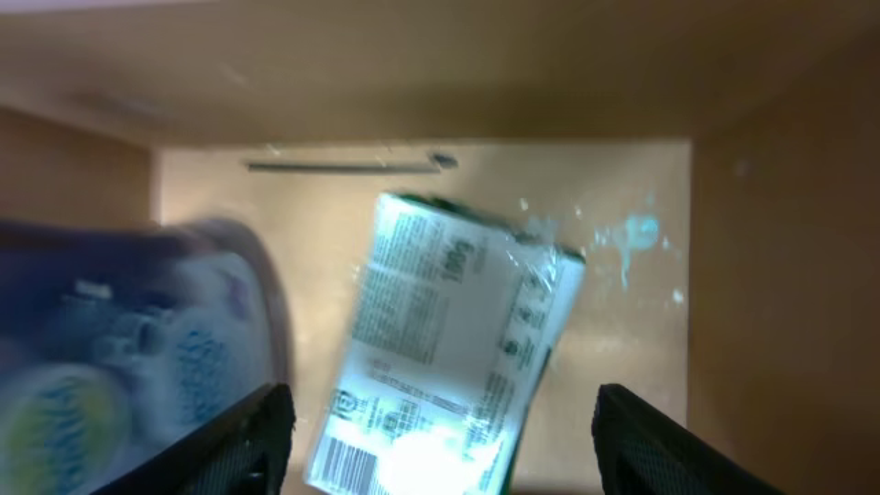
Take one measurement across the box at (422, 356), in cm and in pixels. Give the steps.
Physical size ≈ 4.9 cm
Edge pixels: (352, 338), (536, 387)
Size in the image = √((536 - 352)² + (387 - 338)²) = 190 px
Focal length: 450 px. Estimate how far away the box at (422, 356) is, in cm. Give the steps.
Depth = focal length · physical size / size in the image = 450 · 4.9 / 190 = 11.6 cm
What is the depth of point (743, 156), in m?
0.106
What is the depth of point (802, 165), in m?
0.085
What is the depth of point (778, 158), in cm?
9.2
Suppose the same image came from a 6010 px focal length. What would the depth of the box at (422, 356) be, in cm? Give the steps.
Depth = focal length · physical size / size in the image = 6010 · 4.9 / 190 = 155.0 cm
